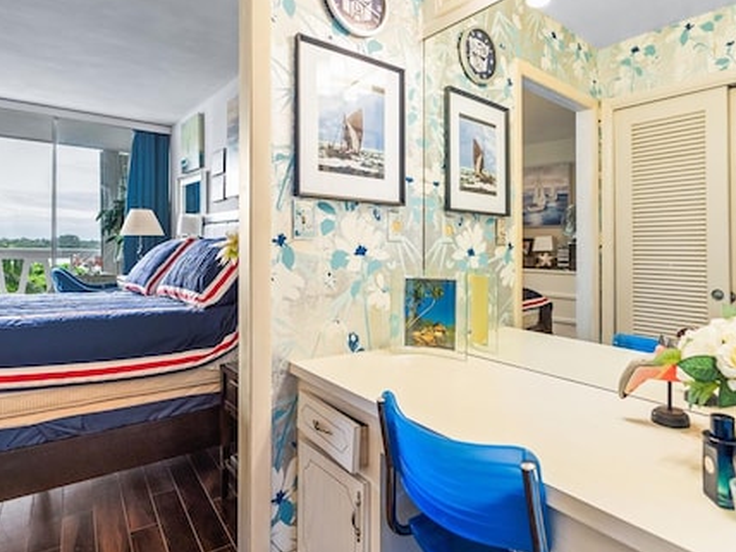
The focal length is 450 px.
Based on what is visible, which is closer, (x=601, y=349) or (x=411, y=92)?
(x=601, y=349)

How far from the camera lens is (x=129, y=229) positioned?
4763 millimetres

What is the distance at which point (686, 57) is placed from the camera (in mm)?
984

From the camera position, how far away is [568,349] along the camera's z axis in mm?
1318

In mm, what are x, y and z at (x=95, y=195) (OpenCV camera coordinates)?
(-2955, -934, 5513)

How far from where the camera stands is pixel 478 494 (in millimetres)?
788

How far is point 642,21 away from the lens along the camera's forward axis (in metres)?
1.07

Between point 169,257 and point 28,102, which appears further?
point 28,102

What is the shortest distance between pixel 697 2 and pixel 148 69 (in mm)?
4009

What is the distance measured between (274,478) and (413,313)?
2.32 ft

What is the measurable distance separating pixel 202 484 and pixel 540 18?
2528 millimetres

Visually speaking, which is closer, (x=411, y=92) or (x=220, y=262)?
(x=411, y=92)

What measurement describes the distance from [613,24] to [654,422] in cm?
105

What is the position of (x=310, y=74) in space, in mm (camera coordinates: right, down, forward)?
(-178, -673, 1507)

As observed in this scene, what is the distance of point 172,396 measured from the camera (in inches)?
89.1

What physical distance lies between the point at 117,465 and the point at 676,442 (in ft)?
6.96

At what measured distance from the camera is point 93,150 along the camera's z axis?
545cm

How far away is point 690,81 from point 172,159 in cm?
547

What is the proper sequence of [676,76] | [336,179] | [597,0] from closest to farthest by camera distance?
[676,76] → [597,0] → [336,179]

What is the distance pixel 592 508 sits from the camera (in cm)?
68

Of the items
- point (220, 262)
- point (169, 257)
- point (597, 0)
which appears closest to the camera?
point (597, 0)

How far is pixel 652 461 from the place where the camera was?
0.79 meters

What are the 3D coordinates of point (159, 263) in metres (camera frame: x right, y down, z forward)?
(-1.39, -0.10, 3.38)
